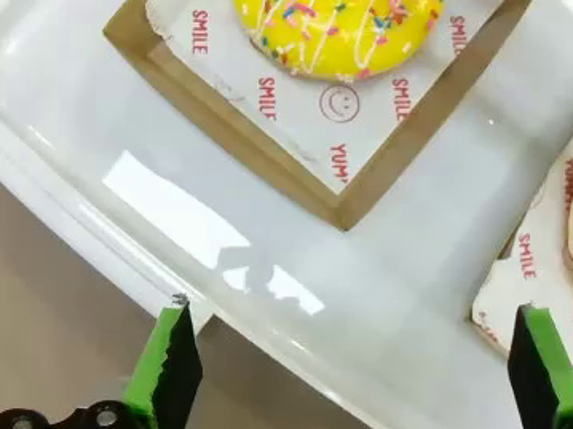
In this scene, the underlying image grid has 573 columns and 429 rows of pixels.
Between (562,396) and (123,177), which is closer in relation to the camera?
(562,396)

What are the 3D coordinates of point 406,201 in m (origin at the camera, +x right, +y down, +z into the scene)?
(0.052, -0.005, 0.249)

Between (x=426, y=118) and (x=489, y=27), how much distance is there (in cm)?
5.5

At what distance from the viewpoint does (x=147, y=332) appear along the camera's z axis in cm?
24.8

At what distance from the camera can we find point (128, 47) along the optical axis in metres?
0.232

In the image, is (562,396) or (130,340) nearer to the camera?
(562,396)

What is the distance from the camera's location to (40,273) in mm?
248

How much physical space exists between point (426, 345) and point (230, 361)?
0.281 feet

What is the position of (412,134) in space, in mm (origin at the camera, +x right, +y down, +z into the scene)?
(53, -33, 238)

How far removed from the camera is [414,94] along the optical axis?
0.253 metres

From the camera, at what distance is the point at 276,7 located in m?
0.221

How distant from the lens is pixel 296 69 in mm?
234

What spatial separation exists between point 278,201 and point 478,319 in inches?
3.81

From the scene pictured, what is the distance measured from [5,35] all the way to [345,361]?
0.212 meters

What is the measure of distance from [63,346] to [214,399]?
0.072 meters

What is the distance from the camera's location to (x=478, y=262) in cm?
24.8

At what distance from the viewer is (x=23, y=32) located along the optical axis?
24.2cm

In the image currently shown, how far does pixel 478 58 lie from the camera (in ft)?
0.769

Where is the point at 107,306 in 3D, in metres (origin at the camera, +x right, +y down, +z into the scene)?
(-0.079, 0.042, 0.248)

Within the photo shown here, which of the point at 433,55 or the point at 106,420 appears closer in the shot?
the point at 106,420

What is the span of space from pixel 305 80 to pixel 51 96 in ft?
0.378
